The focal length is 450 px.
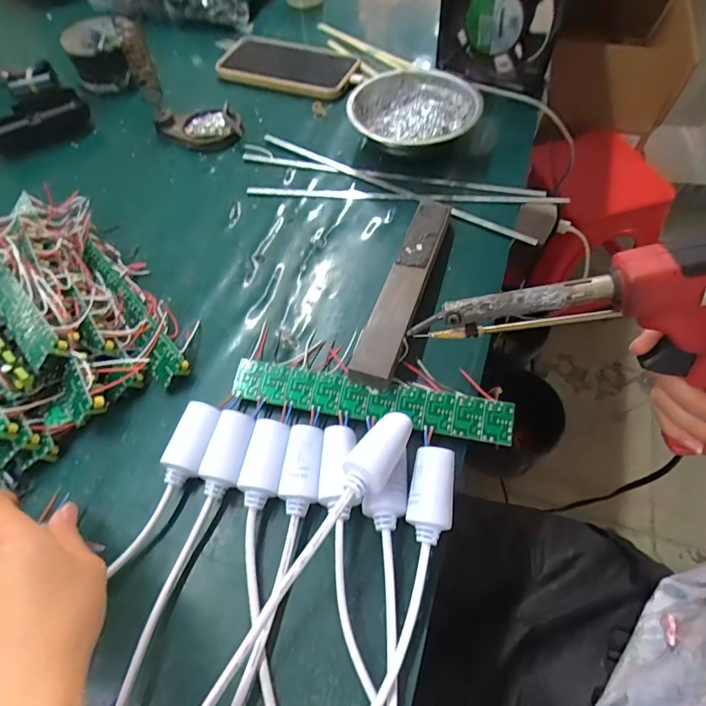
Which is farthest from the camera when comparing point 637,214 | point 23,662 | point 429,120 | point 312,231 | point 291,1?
point 637,214

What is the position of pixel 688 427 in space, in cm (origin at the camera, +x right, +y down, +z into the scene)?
(20.1, 4.5, 27.0)

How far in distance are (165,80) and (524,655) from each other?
0.91 metres

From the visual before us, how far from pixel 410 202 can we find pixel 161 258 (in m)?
0.23

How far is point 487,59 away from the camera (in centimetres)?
50.5

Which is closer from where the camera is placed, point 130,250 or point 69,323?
point 69,323

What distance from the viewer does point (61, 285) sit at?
339 mm

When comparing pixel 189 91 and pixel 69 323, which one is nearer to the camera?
pixel 69 323

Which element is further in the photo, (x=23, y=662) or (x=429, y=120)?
(x=429, y=120)

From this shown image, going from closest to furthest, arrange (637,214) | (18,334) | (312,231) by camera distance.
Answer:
(18,334) → (312,231) → (637,214)

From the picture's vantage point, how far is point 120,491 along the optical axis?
0.975ft

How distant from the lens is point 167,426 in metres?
0.32

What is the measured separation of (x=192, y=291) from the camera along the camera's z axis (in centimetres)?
38.5

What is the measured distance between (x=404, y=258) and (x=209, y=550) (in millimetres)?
246

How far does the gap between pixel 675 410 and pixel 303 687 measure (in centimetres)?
26.4

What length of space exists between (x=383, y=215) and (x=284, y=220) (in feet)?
0.30

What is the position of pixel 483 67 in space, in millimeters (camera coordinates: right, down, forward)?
(149, -326, 514)

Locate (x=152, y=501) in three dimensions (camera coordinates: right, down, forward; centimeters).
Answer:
(-12.9, 9.5, 28.8)

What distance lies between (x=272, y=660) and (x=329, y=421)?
138mm

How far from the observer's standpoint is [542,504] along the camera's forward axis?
3.632 ft

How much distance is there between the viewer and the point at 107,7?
2.244 feet

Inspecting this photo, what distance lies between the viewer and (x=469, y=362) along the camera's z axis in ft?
1.06

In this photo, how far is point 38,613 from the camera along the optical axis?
185 mm
